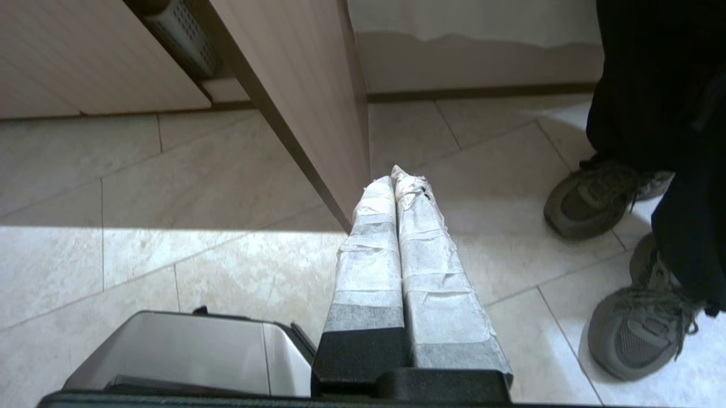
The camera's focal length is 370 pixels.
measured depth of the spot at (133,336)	0.544 meters
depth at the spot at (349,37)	0.693 meters
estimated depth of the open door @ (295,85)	0.353 meters
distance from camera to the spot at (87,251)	0.938 meters
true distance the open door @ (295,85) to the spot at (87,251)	0.909 meters
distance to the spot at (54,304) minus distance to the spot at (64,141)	-0.211 meters
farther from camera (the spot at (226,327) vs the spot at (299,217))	the spot at (299,217)
